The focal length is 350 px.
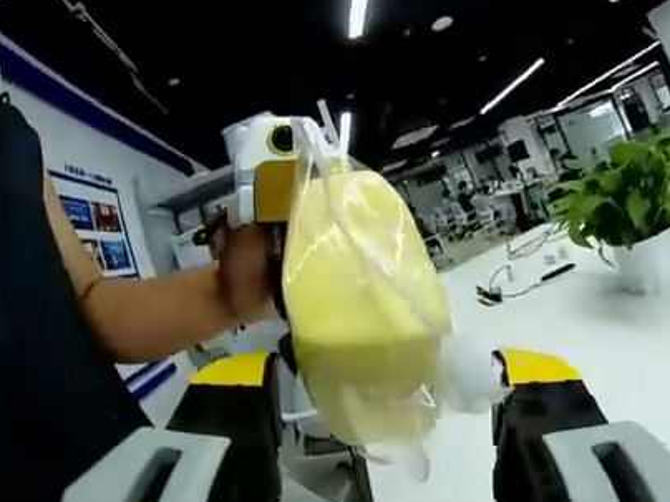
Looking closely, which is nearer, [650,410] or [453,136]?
[650,410]

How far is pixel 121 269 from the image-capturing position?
1941 mm

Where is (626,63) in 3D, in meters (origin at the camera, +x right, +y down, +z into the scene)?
(4.363, -2.729, 3.333)

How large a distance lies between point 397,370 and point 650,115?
5.997m

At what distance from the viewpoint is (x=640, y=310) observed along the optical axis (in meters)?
0.471

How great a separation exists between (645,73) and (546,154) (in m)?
2.260

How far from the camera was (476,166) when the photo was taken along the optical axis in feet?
16.791

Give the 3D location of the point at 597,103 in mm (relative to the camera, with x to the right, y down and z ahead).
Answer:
(3956, -2148, 3843)

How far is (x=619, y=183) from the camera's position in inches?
18.20

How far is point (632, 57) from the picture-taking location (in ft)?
10.481

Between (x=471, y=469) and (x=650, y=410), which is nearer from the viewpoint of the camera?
(x=650, y=410)

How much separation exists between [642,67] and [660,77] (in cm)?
36.8

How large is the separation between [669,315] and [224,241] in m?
0.682

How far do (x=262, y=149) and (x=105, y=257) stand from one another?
6.792 feet

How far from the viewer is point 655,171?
413mm

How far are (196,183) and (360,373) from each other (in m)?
2.399

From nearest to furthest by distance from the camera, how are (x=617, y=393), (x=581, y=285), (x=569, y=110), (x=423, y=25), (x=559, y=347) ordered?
(x=617, y=393) < (x=559, y=347) < (x=581, y=285) < (x=423, y=25) < (x=569, y=110)

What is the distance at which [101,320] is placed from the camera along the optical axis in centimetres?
32.8

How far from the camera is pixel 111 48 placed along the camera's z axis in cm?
190.6

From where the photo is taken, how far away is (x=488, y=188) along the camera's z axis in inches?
200.70

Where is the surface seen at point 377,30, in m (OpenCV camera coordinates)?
(0.343, -2.047, 2.781)

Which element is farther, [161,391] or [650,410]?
[161,391]

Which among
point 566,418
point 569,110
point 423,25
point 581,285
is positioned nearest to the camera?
point 566,418
